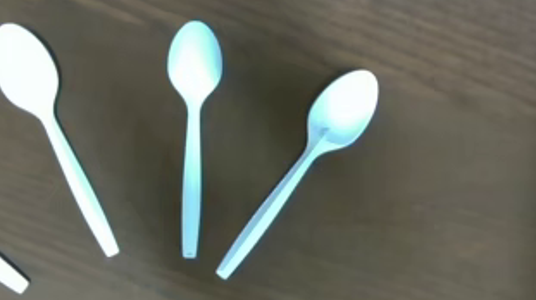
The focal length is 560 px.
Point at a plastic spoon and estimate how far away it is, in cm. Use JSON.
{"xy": [24, 66], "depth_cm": 36.5}
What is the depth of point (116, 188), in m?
0.359
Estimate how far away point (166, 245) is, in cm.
35.1
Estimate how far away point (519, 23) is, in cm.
41.7
